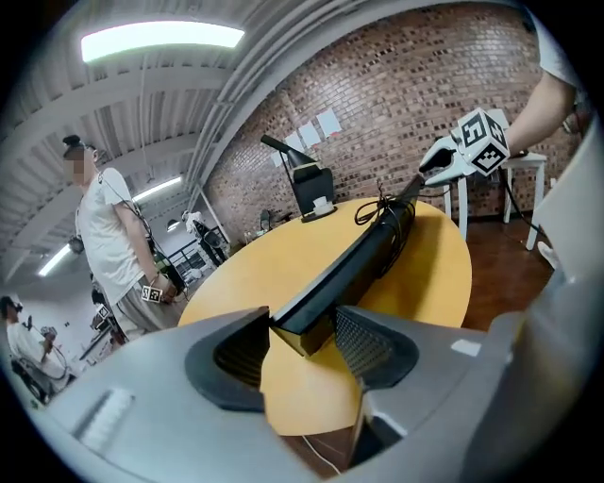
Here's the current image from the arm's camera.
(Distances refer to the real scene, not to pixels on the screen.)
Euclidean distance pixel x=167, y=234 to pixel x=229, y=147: 13 ft
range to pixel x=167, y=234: 13 ft
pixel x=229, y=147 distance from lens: 8 ft
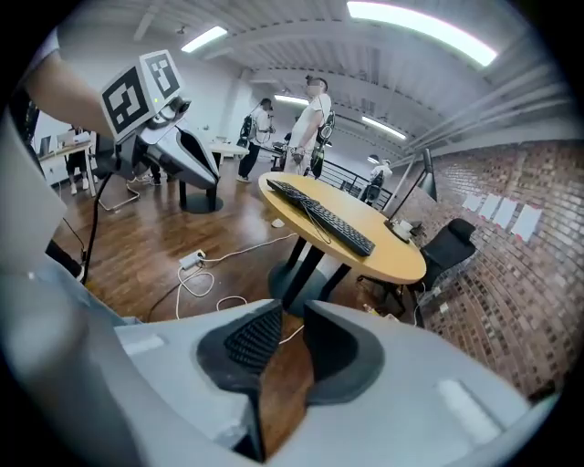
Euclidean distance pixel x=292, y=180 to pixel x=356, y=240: 2 ft
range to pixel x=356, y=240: 1 ft
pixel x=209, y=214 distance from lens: 5 ft
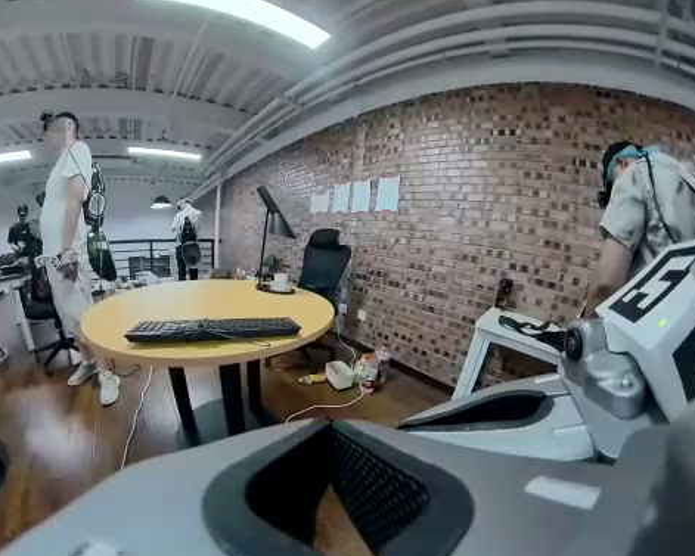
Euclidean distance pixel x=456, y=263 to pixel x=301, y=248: 6 ft
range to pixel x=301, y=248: 9 ft
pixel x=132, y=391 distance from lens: 3 ft
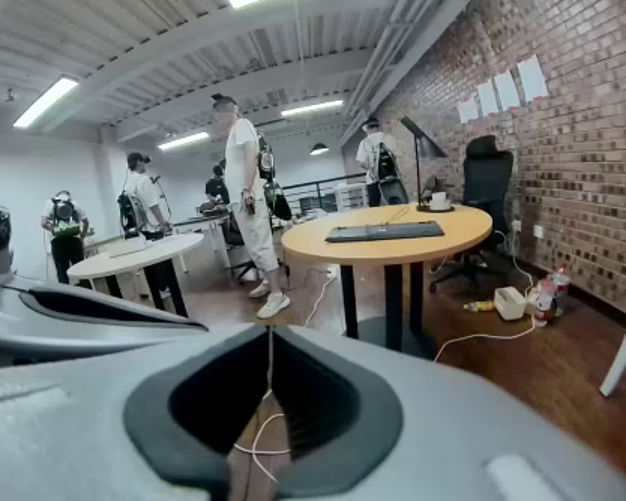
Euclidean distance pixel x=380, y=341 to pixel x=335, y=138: 16 ft
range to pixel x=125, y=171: 12 ft
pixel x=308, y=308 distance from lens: 6 ft
